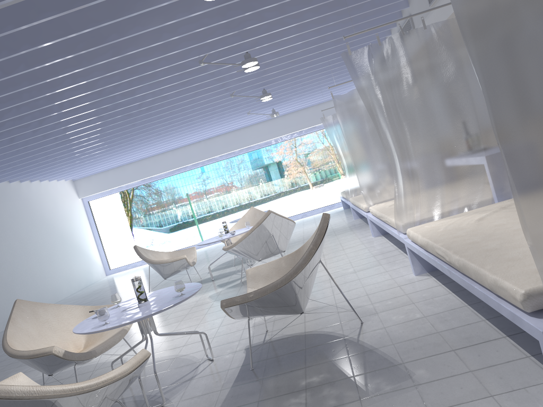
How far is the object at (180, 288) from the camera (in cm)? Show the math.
Edges: (181, 280), (181, 295)
Real size ≈ 9.3 cm
Size in the image = 295 - 280 = 15 px
Focal length ≈ 470 px
Depth = focal length × real size / size in the image = 470 × 9.3 / 15 = 291.4 cm
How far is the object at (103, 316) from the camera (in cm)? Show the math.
Edges: (100, 308), (106, 324)
Real size ≈ 9.7 cm
Size in the image = √((106 - 100)² + (324 - 308)²) = 17 px
Depth = focal length × real size / size in the image = 470 × 9.7 / 17 = 268.2 cm
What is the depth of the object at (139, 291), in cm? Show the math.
Edges: (133, 277), (142, 306)
Real size ≈ 19.0 cm
Size in the image = √((142 - 133)² + (306 - 277)²) = 30 px
Depth = focal length × real size / size in the image = 470 × 19.0 / 30 = 297.7 cm
